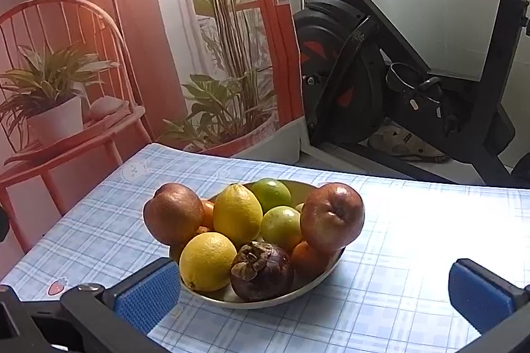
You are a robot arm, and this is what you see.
(1) Scanning the image like a line of Arabic text, which would you come to first, the lemon at pixel <206, 260> or the apple at pixel <331, 220>?
Solution: The apple
(2) If the lemon at pixel <206, 260> is to end up where the apple at pixel <331, 220> is now, must it go right or left in the camera view?
Solution: Right
